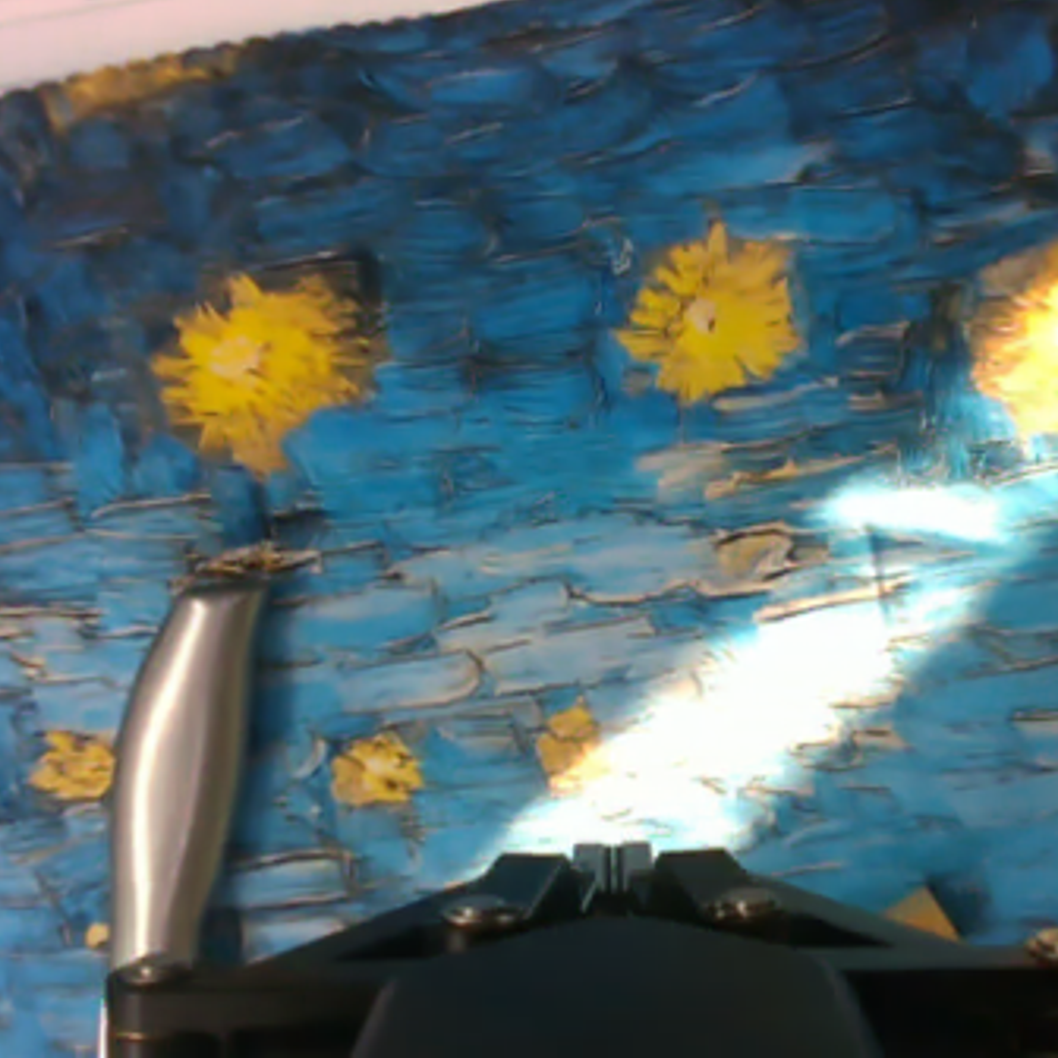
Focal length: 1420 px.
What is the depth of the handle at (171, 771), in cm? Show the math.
True size: about 3.1 cm
Opposite edges: (117, 764), (239, 781)
Size in pixels = sqrt((239 - 117)^2 + (781 - 764)^2) = 123 px
Depth = focal length * true size / size in pixels = 1420 * 3.1 / 123 = 35.8 cm
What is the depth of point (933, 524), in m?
0.39
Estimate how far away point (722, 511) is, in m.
0.39
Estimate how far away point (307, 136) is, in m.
0.38
